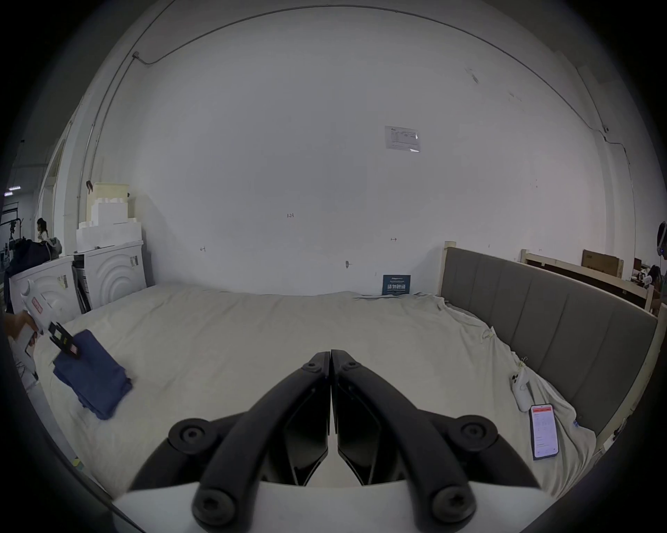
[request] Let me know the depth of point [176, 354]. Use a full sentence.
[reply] The distance between the lens and point [176, 354] is 46.4 cm.
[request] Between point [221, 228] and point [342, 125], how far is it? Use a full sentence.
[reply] Point [342, 125] and point [221, 228] sit about 99.3 cm from each other.
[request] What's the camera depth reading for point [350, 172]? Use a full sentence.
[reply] Point [350, 172] sits 105.1 cm from the camera.
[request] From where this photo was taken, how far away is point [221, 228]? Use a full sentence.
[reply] Seen from the camera, point [221, 228] lies at a depth of 113.1 cm.
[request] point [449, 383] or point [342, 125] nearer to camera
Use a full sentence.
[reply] Of point [449, 383] and point [342, 125], the shallower in depth is point [449, 383].
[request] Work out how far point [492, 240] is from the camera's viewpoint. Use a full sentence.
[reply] From where the picture was taken, point [492, 240] is about 109.5 cm away.
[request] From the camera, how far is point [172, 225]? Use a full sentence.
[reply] The distance from the camera to point [172, 225] is 113.0 cm.
